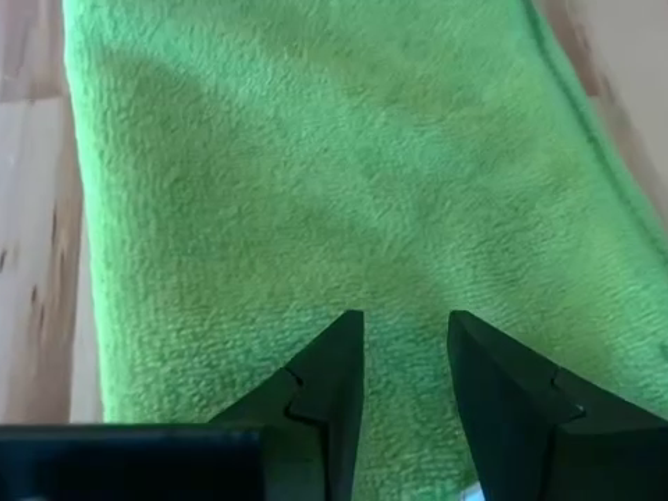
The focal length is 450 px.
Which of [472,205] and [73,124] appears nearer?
[472,205]

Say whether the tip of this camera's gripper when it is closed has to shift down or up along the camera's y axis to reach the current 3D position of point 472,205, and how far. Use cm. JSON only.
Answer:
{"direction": "up", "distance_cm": 3.4}

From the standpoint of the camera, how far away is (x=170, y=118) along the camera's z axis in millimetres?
142

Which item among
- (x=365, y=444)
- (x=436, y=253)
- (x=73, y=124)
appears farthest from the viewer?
(x=73, y=124)

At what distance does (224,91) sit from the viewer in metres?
0.147

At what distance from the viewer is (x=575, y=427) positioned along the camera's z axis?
0.054m

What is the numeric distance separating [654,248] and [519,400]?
0.094m

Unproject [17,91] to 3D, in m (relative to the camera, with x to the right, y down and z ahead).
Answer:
(-0.106, -0.054, 0.160)

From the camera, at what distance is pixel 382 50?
0.153 meters

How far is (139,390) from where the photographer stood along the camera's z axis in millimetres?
114

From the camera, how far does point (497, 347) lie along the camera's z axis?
0.266 feet

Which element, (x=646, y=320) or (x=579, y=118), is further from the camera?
(x=579, y=118)

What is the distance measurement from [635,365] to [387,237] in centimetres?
7.6

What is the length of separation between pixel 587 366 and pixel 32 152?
0.179 m

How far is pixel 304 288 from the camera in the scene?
0.124 m

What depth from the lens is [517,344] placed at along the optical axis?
0.083m

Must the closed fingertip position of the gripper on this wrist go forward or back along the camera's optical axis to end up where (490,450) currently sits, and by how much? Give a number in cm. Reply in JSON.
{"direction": "back", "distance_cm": 3.0}

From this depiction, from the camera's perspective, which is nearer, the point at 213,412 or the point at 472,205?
the point at 213,412

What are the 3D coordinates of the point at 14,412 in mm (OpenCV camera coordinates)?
(-83, 42, 123)

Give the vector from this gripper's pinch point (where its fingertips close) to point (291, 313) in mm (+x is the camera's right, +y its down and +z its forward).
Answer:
(-31, -3, 13)

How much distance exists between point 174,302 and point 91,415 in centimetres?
3.7

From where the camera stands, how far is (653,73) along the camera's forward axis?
6.10 inches

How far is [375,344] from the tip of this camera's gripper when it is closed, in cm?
1.4

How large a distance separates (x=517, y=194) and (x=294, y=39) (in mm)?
91

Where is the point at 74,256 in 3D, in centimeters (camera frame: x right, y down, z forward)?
(-7.6, 0.2, 13.8)

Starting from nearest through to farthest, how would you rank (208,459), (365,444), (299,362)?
(208,459) < (299,362) < (365,444)

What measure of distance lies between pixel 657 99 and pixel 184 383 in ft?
0.587
